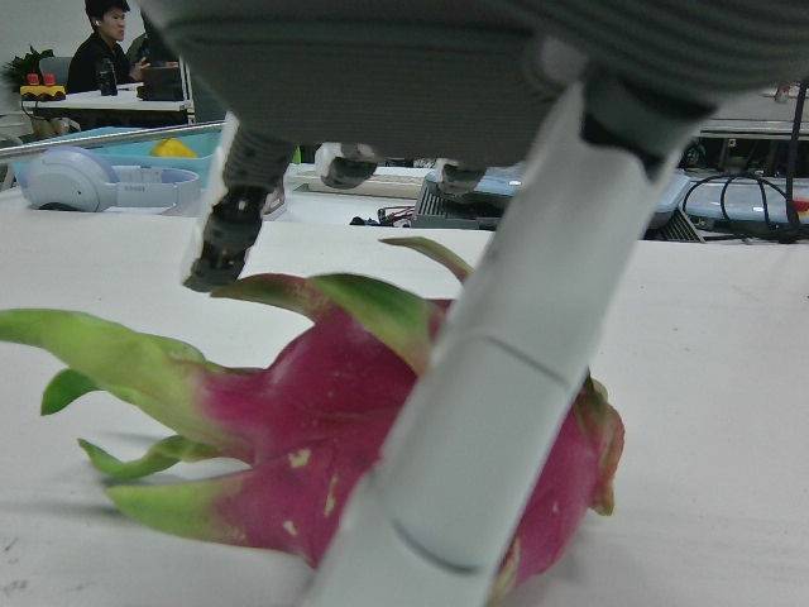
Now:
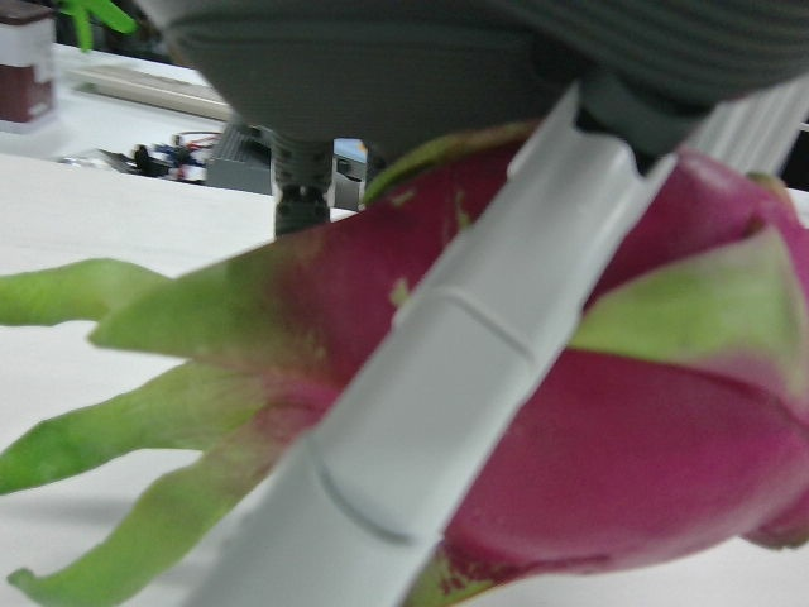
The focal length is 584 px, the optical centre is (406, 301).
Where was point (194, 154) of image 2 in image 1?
[396, 222]
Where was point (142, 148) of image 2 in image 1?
[359, 219]
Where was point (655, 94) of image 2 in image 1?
on the gripper
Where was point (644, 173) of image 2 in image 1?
on the gripper
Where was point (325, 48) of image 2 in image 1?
on the gripper
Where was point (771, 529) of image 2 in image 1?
on the gripper
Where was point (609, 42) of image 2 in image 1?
on the gripper
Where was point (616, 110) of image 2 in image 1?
on the gripper
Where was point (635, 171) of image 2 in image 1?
on the gripper
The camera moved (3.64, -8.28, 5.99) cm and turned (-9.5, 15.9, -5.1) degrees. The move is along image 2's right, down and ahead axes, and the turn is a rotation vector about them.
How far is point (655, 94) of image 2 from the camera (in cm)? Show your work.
In image 1: it moves with the camera, so can't triangulate
Estimated depth: about 6.7 cm
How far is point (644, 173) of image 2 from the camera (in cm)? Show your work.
In image 1: it moves with the camera, so can't triangulate
Estimated depth: about 7.2 cm
